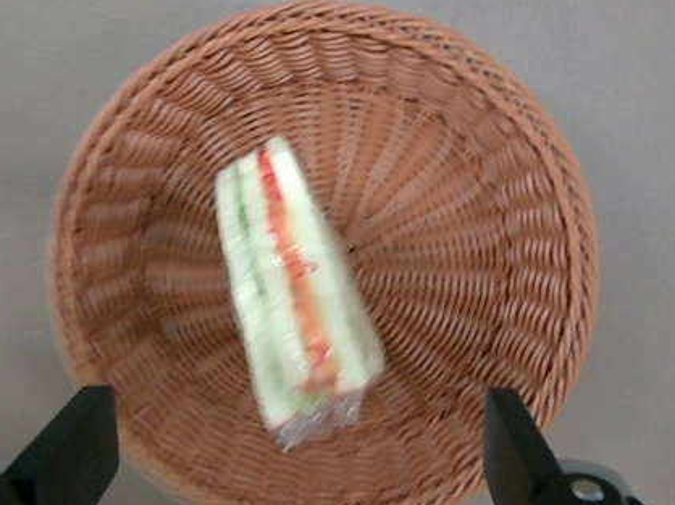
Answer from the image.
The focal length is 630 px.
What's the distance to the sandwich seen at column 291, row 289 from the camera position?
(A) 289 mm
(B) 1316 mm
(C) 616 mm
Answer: (A) 289 mm
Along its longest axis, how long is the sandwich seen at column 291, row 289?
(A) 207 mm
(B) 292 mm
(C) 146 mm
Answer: (C) 146 mm
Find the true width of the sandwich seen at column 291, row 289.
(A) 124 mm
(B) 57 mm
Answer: (B) 57 mm
